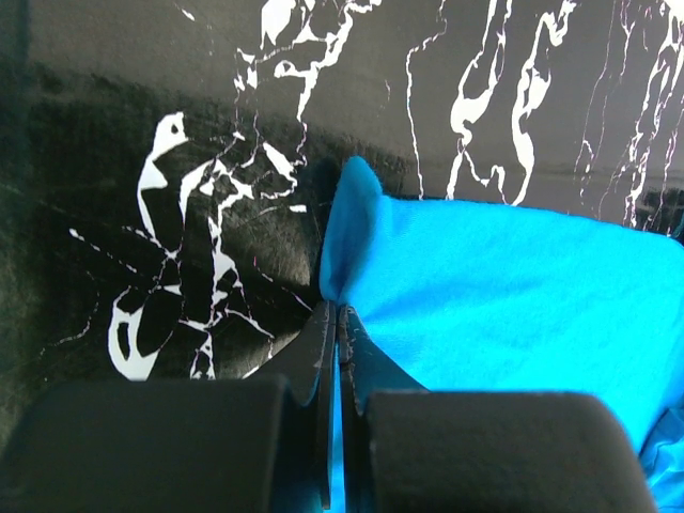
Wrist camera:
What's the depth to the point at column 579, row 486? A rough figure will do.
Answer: Along the camera's viewing axis, the point at column 579, row 486 is 3 cm out.
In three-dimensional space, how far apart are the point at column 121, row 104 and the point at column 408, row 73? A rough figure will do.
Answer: The distance separating the point at column 121, row 104 and the point at column 408, row 73 is roughly 10 cm.
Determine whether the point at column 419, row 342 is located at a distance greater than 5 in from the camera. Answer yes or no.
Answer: yes
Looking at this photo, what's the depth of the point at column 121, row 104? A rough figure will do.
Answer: Seen from the camera, the point at column 121, row 104 lies at a depth of 10 cm.
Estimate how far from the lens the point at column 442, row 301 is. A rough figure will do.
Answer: The point at column 442, row 301 appears at a camera distance of 19 cm.
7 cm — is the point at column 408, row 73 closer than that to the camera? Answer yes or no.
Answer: no
